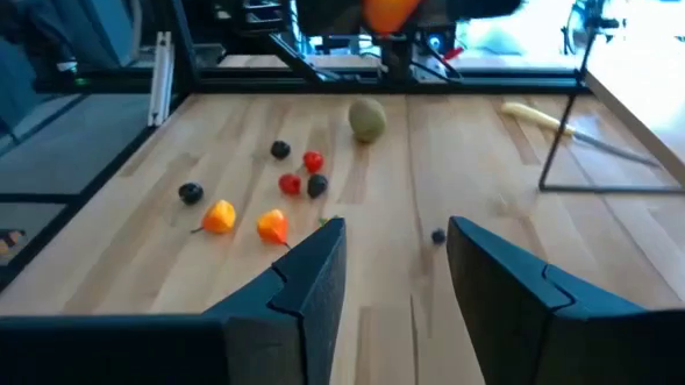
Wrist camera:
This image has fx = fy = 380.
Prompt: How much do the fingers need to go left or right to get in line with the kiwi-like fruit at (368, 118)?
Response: It comes to 1.1 cm left.

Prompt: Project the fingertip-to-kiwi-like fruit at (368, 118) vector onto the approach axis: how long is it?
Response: Approx. 40.5 cm.

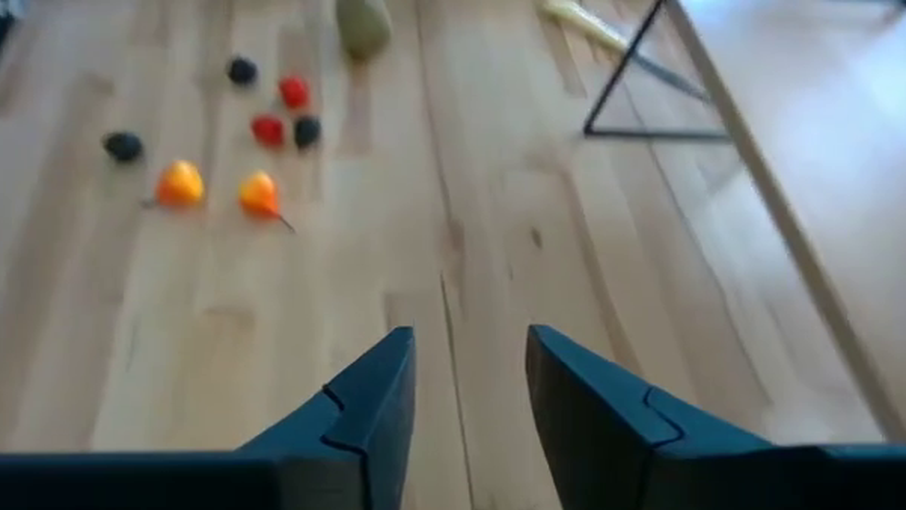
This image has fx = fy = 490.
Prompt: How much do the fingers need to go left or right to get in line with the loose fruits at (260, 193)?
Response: It comes to 13.8 cm left.

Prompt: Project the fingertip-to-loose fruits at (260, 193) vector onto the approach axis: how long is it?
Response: Approx. 26.1 cm.

